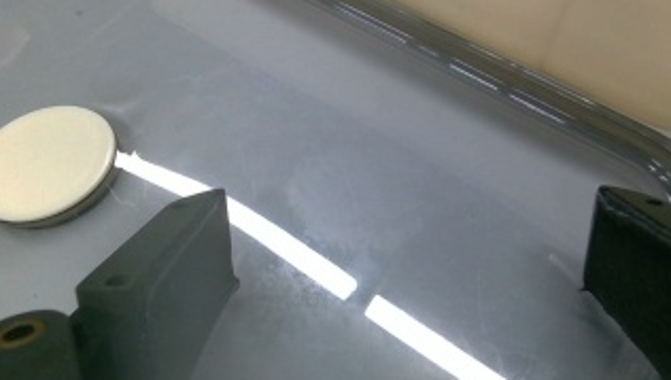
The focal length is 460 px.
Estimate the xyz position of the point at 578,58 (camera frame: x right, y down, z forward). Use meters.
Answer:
(0.067, -0.036, 0.121)

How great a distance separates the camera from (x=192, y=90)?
13.8 cm

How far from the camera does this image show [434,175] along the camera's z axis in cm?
11.9

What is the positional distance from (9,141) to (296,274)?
83mm

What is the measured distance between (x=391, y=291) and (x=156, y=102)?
8.7 centimetres

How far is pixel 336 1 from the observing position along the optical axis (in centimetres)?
15.5

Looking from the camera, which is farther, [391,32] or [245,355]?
[391,32]

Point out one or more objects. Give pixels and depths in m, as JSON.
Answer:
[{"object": "disc", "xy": [43, 164], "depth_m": 0.121}]

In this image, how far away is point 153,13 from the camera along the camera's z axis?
15.7cm

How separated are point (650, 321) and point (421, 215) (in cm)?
5.4

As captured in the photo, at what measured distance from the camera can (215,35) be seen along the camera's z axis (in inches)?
5.90

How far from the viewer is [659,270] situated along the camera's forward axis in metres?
0.070

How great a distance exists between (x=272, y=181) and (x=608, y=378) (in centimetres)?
8.9

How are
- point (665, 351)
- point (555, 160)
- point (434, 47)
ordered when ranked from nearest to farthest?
point (665, 351)
point (555, 160)
point (434, 47)

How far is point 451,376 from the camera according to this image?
0.094 metres

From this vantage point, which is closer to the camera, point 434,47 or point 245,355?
point 245,355

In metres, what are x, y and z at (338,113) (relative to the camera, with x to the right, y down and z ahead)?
(0.001, -0.022, 0.131)

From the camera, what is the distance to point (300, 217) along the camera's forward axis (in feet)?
0.378
